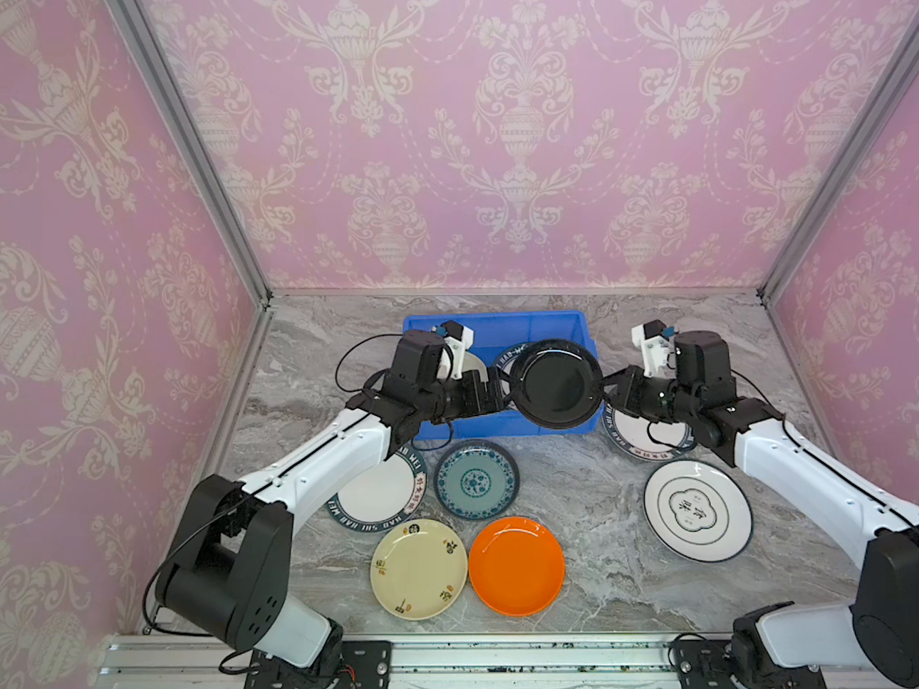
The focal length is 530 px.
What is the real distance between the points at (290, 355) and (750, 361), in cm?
97.4
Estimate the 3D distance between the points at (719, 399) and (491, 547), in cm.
42.7
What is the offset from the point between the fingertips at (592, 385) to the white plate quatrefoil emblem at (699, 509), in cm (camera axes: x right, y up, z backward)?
19.2, -21.6, -4.6
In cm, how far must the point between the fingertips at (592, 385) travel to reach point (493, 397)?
18.5
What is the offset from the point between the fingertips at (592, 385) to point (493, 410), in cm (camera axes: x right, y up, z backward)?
-16.1, -2.9, 9.1
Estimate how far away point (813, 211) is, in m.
1.069
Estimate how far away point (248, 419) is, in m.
1.032
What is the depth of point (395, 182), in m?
1.051
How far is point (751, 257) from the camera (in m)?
1.194
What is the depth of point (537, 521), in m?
0.892
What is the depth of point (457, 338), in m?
0.801
